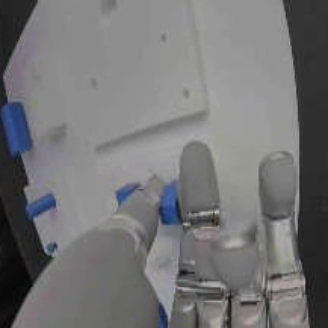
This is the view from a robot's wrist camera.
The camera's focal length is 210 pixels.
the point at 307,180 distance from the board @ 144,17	13 cm.
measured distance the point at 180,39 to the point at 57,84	14 cm.
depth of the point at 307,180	10 cm.
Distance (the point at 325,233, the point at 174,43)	13 cm.
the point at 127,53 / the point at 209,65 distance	6 cm.
